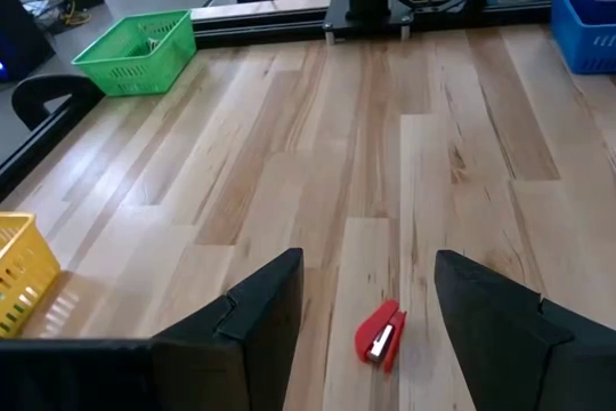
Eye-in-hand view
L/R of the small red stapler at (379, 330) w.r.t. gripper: right
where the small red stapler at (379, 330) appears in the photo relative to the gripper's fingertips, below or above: below
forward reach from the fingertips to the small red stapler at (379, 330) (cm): 9.0
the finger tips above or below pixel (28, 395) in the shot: above
